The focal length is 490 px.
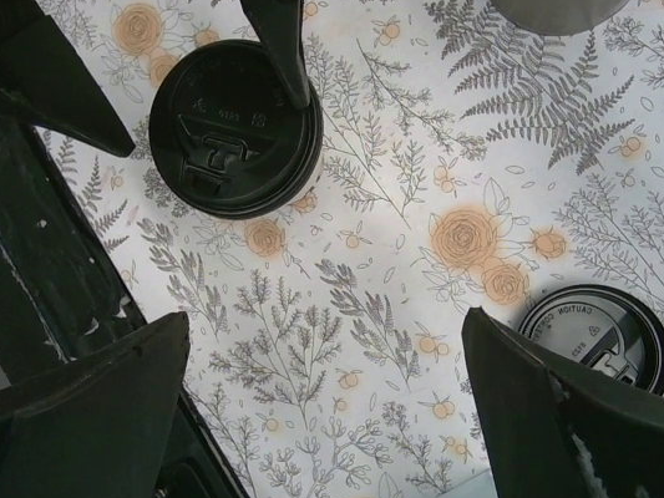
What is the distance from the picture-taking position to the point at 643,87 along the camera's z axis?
0.32 metres

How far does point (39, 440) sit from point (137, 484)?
0.142 feet

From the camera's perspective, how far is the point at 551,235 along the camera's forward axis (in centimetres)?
32.9

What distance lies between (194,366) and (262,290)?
7.9 centimetres

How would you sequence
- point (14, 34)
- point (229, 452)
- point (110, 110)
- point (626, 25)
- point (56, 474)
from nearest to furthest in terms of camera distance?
point (56, 474) → point (14, 34) → point (110, 110) → point (626, 25) → point (229, 452)

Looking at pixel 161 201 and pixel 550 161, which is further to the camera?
pixel 161 201

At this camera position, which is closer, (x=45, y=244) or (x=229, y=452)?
(x=229, y=452)

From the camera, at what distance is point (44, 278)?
0.39m

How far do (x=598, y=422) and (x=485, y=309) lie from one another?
270 mm

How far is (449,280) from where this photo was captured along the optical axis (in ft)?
1.11

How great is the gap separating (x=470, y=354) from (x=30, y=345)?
38.0cm

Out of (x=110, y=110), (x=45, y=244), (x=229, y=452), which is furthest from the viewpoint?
(x=45, y=244)

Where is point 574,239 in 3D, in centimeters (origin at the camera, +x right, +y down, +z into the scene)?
(16.2, -0.6, 32.6)

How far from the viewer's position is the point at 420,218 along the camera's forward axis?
342 millimetres

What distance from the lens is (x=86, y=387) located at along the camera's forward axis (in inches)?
3.44

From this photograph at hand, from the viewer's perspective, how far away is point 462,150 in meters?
0.34

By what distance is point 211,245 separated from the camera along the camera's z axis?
14.42 inches

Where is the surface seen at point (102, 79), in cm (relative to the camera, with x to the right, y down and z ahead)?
(-17.8, -13.2, 37.9)

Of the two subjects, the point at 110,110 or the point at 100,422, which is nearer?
the point at 100,422

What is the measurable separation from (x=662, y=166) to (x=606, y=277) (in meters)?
0.08

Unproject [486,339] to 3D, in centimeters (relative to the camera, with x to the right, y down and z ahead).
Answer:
(4.1, 2.4, 12.8)

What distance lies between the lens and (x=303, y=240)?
0.35 meters
